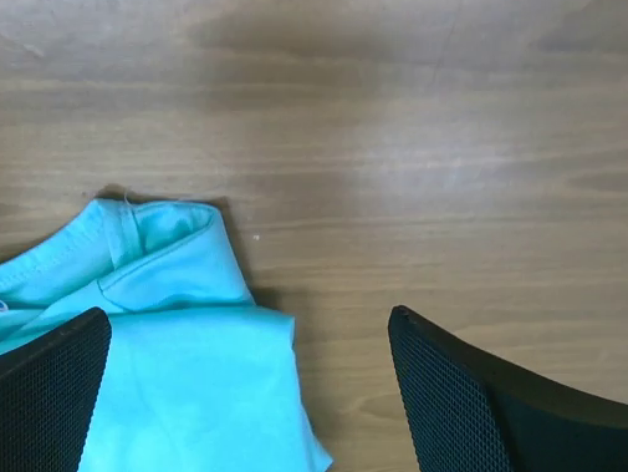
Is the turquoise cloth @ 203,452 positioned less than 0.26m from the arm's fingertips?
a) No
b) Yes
b)
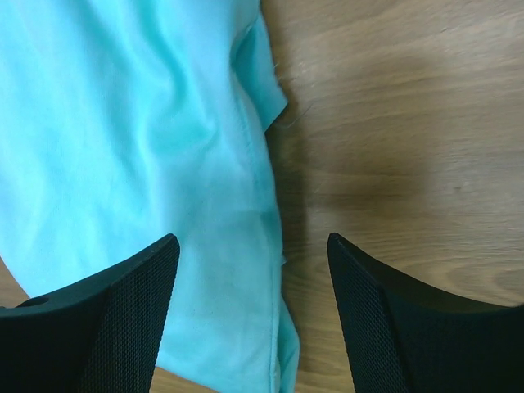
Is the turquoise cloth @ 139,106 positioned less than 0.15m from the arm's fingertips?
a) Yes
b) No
a)
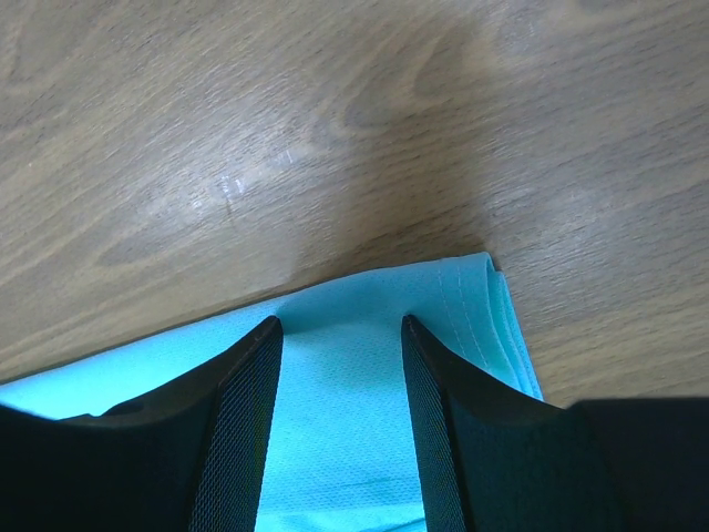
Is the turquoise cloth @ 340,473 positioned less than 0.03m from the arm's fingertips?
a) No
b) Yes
a)
